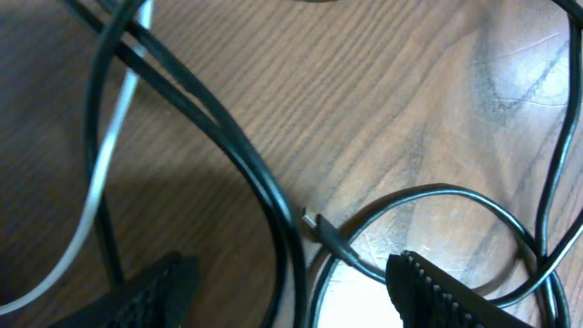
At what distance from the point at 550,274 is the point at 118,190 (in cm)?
21.4

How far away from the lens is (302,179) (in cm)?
13.8

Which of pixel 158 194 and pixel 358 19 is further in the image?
pixel 358 19

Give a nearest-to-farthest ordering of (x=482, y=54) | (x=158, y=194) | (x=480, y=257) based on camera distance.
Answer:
(x=158, y=194), (x=480, y=257), (x=482, y=54)

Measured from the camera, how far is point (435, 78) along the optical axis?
0.540 feet

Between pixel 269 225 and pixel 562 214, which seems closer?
pixel 269 225

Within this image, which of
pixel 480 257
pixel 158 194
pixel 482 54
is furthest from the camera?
pixel 482 54

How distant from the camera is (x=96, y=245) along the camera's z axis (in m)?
0.115

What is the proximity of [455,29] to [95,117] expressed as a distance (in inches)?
7.69

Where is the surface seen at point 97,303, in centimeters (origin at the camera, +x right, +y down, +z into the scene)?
(-4.1, 2.9, 6.1)

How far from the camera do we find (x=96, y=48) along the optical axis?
0.423 feet

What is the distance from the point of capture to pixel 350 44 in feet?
0.515

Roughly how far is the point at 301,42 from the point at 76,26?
10.2cm

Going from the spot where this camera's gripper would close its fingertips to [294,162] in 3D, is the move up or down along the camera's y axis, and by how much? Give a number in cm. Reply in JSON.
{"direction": "up", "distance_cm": 3.4}

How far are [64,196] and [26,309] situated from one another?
42 millimetres

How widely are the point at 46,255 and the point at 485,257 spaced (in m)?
0.197

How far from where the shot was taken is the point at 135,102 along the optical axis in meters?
0.128

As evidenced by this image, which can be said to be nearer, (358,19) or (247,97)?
(247,97)

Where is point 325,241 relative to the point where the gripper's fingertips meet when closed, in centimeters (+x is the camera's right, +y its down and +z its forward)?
(1.5, 0.1, 3.7)

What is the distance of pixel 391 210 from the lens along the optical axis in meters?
0.144

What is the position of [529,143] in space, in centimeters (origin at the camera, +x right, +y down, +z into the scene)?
(13.7, -1.2, 17.0)

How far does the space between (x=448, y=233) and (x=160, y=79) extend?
0.155 m

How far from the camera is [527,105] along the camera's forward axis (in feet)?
0.575

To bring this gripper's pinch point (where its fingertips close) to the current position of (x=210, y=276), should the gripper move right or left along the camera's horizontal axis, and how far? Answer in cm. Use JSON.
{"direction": "left", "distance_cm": 3.3}

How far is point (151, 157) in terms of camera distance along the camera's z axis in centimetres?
12.6

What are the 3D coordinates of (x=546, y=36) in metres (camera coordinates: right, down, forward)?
(0.163, -0.082, 0.189)

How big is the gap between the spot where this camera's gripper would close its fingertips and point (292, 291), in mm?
38
